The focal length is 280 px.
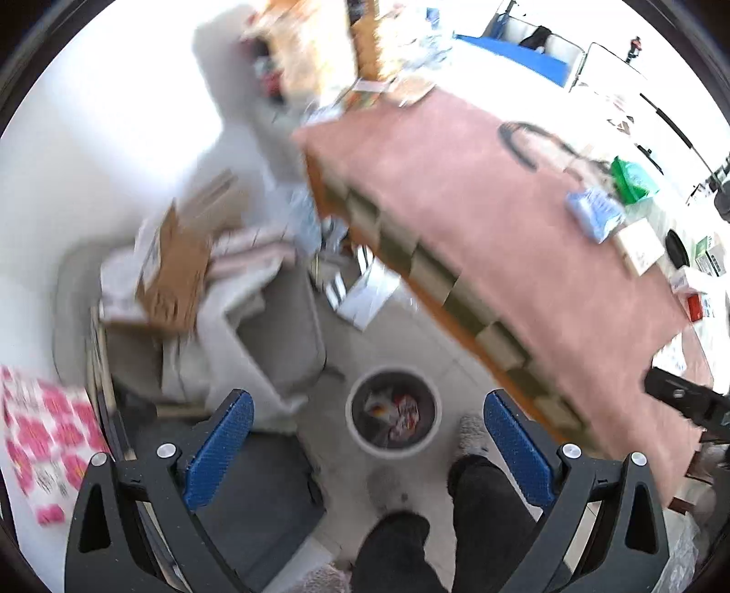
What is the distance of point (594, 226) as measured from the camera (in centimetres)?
27.0

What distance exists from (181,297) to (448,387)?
843mm

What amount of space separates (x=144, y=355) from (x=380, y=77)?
0.748 metres

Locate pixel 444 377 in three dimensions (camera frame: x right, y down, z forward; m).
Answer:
(0.272, 0.242, 0.928)

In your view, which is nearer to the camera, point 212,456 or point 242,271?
point 212,456

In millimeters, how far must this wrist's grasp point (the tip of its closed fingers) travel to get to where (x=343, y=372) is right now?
857

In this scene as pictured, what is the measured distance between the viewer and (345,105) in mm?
394

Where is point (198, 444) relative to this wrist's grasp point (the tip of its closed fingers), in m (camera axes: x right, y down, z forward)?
(-0.052, 0.008, -0.063)

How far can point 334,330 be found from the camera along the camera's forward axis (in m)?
1.013

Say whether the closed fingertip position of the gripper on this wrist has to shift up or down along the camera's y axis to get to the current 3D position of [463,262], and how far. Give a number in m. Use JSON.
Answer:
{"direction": "up", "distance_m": 0.084}

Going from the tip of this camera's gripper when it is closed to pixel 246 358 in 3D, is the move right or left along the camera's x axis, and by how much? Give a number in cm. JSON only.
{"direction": "left", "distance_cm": 22.1}

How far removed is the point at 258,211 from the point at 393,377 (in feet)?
1.912

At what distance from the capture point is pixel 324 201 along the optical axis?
0.507m

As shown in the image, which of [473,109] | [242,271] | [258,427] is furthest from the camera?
[258,427]

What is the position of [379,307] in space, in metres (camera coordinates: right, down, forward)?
(0.049, 0.000, 1.025)

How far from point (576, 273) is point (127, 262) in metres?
0.675

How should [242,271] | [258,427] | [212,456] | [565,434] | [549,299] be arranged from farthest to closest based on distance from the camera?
[258,427]
[242,271]
[565,434]
[549,299]
[212,456]

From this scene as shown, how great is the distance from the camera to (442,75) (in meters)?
0.433

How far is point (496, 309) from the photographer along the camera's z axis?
0.277 meters

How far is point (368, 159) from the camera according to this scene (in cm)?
35.2

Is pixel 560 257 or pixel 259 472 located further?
pixel 259 472

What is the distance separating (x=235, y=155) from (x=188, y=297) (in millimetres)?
381

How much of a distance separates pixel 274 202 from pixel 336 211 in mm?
267

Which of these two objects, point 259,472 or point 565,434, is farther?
point 259,472

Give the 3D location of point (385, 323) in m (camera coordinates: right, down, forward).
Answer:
(0.069, 0.058, 1.006)

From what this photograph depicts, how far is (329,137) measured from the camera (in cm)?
37.5

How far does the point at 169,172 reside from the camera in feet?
1.511
